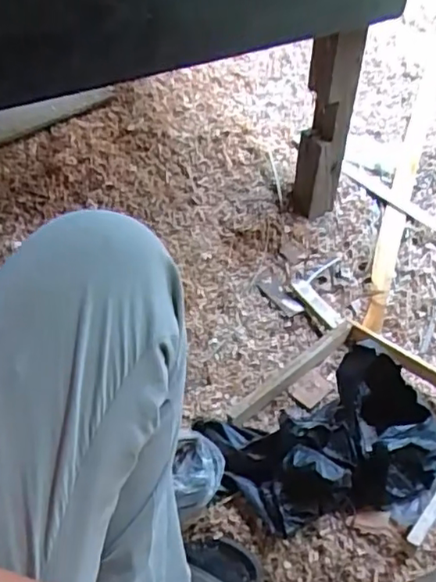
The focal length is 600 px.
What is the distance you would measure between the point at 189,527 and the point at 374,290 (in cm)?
51.4

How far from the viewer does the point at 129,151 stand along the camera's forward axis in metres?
1.14

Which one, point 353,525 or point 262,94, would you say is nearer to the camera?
point 353,525

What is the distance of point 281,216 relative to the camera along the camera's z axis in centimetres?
112.0

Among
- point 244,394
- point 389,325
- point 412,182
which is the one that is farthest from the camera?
point 412,182

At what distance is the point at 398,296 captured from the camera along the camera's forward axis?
100.2cm

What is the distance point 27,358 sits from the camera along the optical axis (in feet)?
1.29

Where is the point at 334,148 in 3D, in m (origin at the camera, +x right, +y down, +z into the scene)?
(0.204, -0.248, 1.058)

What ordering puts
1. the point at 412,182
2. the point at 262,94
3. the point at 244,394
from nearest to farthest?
the point at 244,394, the point at 412,182, the point at 262,94

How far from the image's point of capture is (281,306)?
1.00 meters

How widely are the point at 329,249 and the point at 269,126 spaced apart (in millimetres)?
380

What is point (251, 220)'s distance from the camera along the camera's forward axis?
112.3cm

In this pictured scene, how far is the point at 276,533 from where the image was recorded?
698mm

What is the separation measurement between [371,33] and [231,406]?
1.30 m

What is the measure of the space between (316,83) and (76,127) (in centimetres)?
43.5

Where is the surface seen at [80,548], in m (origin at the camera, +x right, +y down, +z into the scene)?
(-0.094, 0.175, 0.401)

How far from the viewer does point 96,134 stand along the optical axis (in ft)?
3.67

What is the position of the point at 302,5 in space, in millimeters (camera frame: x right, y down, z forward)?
(111, -373, 801)

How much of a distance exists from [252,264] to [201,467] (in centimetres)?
45.3

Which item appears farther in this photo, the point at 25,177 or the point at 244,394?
the point at 25,177

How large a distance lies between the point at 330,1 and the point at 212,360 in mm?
535

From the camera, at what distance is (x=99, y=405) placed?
40.1 cm

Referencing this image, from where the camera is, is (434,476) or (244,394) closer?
(434,476)
